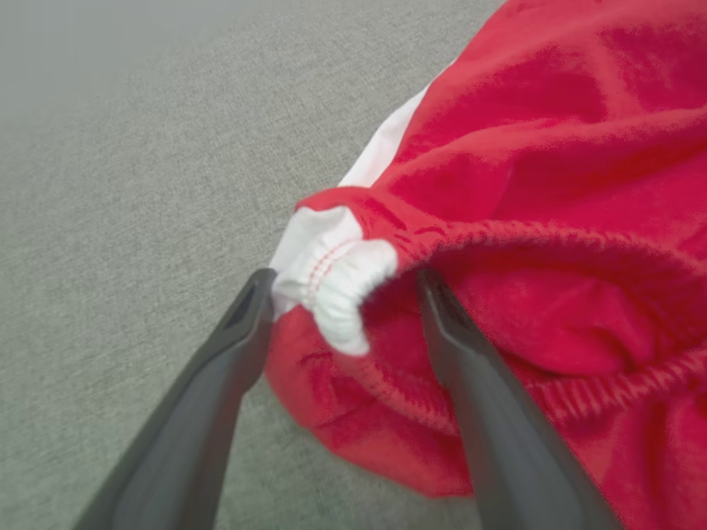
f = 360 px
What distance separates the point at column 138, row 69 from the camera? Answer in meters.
0.241 m from the camera.
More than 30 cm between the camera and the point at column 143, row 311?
No
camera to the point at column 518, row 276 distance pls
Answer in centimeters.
Somewhere near 9.8 cm.
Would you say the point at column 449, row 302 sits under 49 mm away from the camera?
No
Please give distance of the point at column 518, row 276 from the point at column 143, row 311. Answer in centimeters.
Around 12.6 cm, point to point.
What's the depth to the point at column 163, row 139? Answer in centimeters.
Approximately 17.8 cm.
